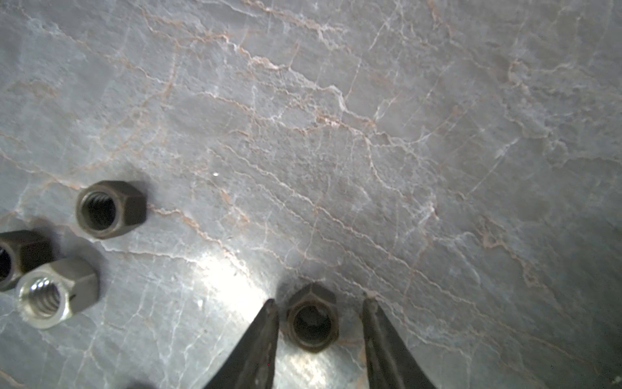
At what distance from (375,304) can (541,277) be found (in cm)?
7.0

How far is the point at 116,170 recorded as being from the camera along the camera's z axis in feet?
0.33

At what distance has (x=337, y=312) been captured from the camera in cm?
9.3

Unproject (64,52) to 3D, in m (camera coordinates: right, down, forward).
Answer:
(-0.117, -0.059, 0.102)

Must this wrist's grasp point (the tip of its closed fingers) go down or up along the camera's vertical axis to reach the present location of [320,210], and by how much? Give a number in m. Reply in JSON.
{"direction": "up", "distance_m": 0.042}

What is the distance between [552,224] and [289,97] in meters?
0.12

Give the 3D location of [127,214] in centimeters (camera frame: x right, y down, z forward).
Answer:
(-7.8, 1.0, 9.1)

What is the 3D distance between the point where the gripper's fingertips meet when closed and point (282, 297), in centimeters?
1.6

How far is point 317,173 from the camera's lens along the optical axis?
0.10m

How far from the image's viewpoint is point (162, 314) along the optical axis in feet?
0.32

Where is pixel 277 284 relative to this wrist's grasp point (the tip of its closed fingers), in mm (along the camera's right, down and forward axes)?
(-17, -11, 1)

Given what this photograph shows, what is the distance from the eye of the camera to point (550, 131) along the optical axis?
0.299 feet

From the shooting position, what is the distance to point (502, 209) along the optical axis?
0.09 meters

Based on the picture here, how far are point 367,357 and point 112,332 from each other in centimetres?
11.4

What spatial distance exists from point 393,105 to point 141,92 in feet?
0.37

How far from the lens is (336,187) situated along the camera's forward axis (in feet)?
0.31

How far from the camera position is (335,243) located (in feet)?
0.31

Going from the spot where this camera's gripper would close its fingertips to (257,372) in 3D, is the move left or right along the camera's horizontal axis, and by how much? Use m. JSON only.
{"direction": "left", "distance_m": 0.021}

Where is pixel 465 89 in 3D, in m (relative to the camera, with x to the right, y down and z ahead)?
(0.064, -0.039, 0.093)

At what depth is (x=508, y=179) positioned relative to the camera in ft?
0.30

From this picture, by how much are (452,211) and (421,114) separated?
4.0 centimetres

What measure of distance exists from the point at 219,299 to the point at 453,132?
4.81 inches
